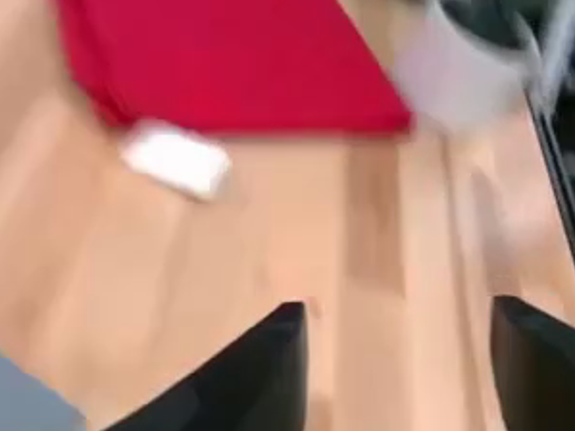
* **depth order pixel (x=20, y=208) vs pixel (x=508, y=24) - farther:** Pixel (x=508, y=24)
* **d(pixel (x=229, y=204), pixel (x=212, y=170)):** 2.3 cm
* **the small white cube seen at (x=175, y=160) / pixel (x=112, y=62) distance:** 7.6 cm
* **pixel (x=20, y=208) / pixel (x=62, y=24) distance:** 14.4 cm
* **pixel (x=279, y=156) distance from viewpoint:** 39.5 cm
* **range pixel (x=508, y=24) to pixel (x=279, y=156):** 21.4 cm
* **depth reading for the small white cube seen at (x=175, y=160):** 35.6 cm
